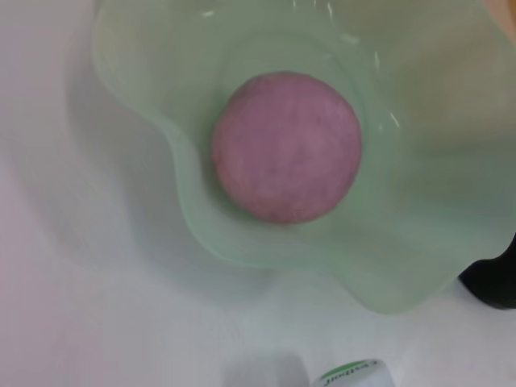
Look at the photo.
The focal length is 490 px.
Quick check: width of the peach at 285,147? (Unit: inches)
The peach at 285,147 measures 2.4 in across.

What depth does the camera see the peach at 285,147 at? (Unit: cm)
Seen from the camera, the peach at 285,147 lies at a depth of 18.4 cm.

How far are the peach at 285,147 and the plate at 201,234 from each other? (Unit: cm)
The 3D distance between the peach at 285,147 and the plate at 201,234 comes to 4.6 cm.

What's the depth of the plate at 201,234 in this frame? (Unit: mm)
From the lens, the plate at 201,234 is about 168 mm away.

